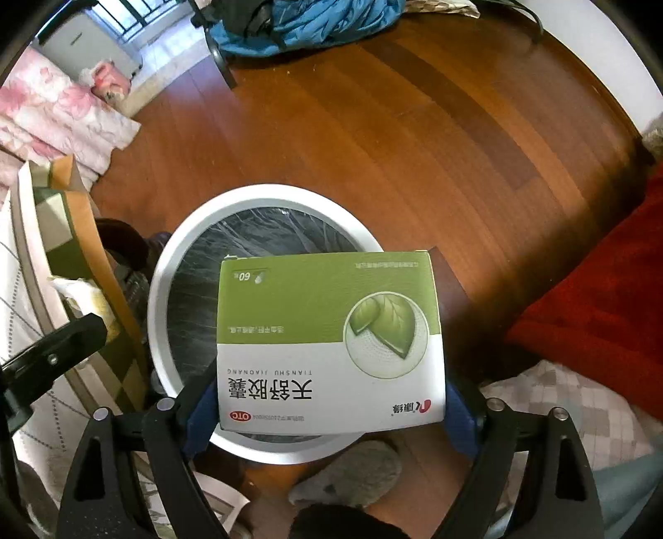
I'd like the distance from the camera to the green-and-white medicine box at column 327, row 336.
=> 3.5 inches from the camera.
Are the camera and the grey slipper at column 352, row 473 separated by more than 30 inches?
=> No
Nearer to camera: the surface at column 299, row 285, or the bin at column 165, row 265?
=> The surface at column 299, row 285, by the look of it.
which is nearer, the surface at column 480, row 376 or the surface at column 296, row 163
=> That's the surface at column 480, row 376.
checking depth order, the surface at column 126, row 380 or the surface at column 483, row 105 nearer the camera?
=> Looks like the surface at column 126, row 380.
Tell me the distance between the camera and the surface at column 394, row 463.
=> The depth is 14.7 inches.
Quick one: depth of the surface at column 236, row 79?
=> The camera is 22.5 inches from the surface at column 236, row 79.
